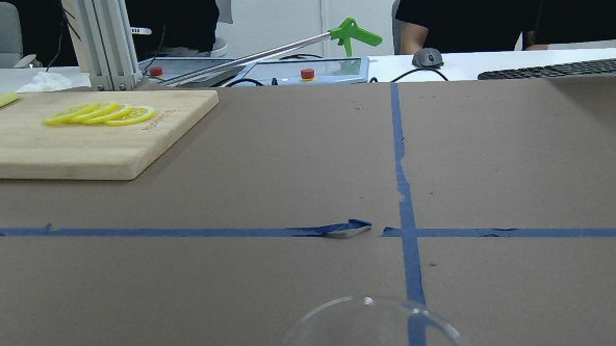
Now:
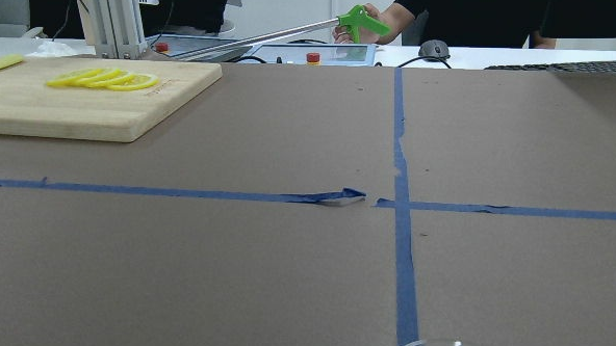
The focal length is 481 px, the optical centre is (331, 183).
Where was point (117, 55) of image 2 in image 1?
[112, 87]
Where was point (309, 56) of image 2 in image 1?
[303, 73]
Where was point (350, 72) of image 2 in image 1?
[346, 90]
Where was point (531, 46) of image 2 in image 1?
[523, 47]
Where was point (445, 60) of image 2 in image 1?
[439, 69]
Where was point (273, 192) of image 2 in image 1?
[278, 226]
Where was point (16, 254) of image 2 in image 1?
[23, 309]
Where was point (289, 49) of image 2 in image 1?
[283, 66]
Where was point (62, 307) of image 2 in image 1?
out of view
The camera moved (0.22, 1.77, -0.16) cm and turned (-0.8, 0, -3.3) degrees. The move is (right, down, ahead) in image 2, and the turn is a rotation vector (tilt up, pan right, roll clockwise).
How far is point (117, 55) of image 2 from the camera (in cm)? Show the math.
Match in image 1: (112, 87)
Lens distortion: small
With the camera's turn undone = (112, 87) rotated by (0.8, 0, 3.3) degrees = (117, 67)
Disparity in y = 67 - 55 = 12 px
Pixels from centre = 67 - 183 = -116 px
Depth = (focal length * move down - pixels from centre * move ahead) / disparity = (481 * 1.77 - (-116) * (-0.16)) / 12 = (851.37 - 18.56) / 12 = 832.81 / 12 = 69.4 cm
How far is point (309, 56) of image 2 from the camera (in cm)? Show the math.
Match in image 1: (303, 73)
Lens distortion: small
With the camera's turn undone = (303, 73) rotated by (0.8, 0, 3.3) degrees = (310, 64)
Disparity in y = 64 - 56 = 8 px, too small to triangulate
Depth by eye ~ 100.3 cm
